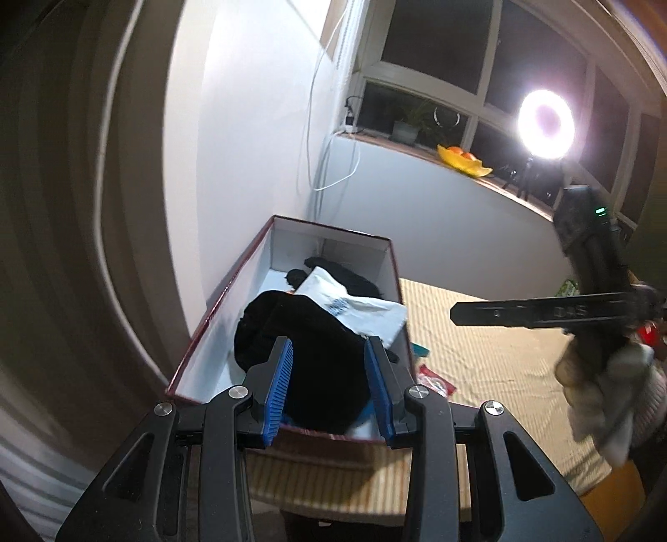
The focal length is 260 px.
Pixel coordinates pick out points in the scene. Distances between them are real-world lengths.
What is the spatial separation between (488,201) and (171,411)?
0.887 m

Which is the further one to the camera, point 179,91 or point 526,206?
point 526,206

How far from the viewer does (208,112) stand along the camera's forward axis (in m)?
0.118

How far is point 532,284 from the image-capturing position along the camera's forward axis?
82.0cm

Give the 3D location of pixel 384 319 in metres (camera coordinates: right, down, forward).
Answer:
(0.053, 0.040, 0.239)

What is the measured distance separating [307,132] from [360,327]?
36.7 centimetres

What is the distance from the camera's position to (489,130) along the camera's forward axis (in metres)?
1.101

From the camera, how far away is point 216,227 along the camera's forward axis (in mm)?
188

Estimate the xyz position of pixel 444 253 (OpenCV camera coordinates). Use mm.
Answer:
(392, -81, 809)

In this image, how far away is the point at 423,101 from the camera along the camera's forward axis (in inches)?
43.04

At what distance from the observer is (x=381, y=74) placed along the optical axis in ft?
3.386

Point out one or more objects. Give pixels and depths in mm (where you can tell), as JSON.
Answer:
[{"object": "bright ring light", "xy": [544, 125]}, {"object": "black sock", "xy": [309, 346], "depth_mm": 217}, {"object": "dark red box", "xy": [220, 303], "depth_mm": 220}, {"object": "white plastic bag", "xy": [354, 309], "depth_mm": 249}]

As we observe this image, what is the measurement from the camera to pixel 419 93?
1067 mm

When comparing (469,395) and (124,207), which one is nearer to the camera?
(124,207)

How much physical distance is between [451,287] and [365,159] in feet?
1.812

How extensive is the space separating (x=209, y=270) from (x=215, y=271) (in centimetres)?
1.4

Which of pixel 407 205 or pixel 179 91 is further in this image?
pixel 407 205

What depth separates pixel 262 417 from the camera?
0.228ft
